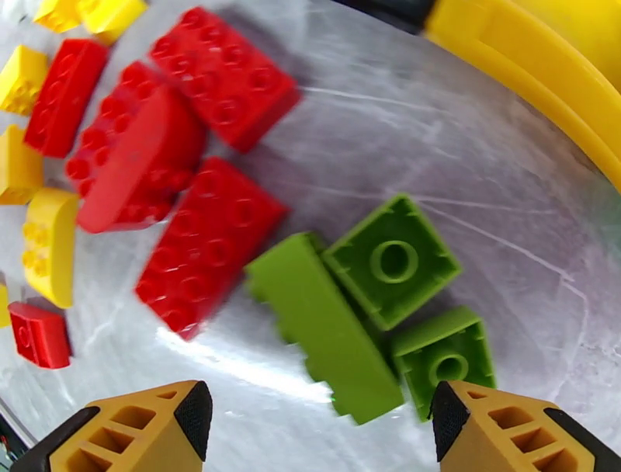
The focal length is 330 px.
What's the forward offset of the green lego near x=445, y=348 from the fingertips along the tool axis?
14 mm
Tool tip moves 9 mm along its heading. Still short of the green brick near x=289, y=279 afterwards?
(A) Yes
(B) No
(A)
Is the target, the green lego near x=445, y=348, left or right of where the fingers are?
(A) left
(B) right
(B)
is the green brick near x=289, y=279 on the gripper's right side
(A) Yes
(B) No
(B)
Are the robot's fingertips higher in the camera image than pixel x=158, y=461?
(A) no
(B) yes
(B)
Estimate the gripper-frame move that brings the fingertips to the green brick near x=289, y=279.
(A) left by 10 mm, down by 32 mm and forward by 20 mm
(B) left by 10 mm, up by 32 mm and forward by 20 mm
(B)
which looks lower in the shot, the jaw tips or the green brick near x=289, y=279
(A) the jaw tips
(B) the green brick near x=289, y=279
(A)
